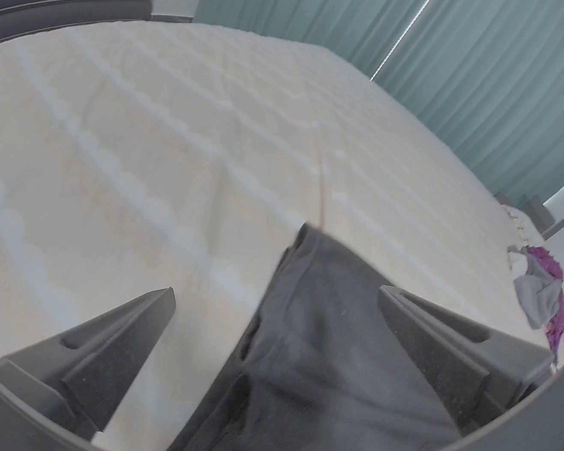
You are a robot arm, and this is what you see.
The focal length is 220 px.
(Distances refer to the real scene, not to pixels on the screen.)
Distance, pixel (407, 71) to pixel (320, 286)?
The Euclidean distance from pixel (407, 71) to pixel (320, 286) measures 1596 millimeters.
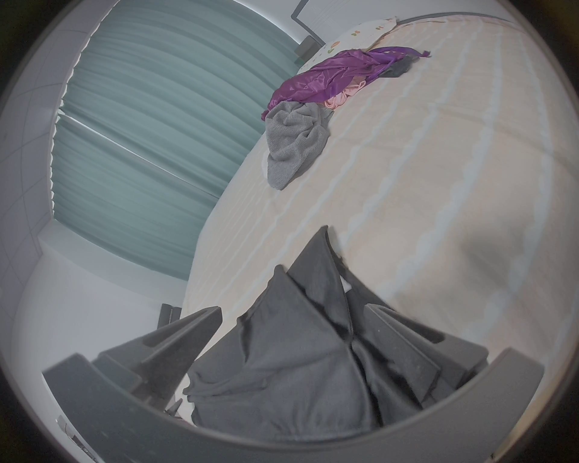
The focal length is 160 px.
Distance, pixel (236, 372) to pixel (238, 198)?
The Euclidean distance from pixel (236, 372) to pixel (238, 198) measures 616 millimeters.
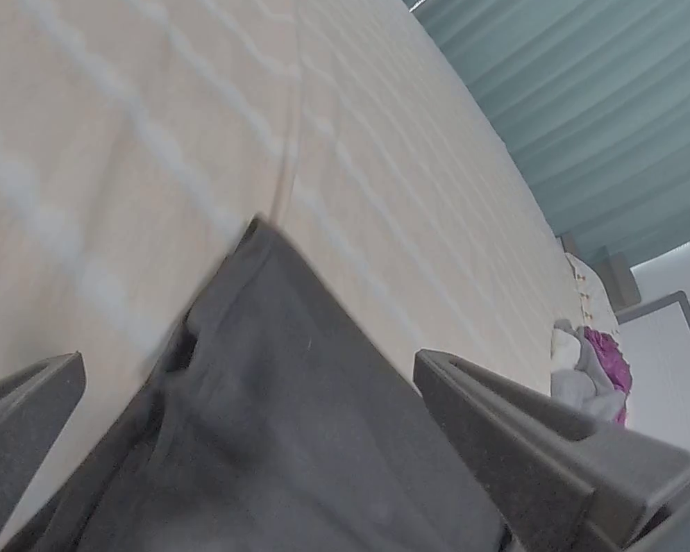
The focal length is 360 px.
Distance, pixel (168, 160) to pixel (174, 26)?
The Euclidean distance from pixel (168, 160) to pixel (174, 26) measures 119 millimeters.
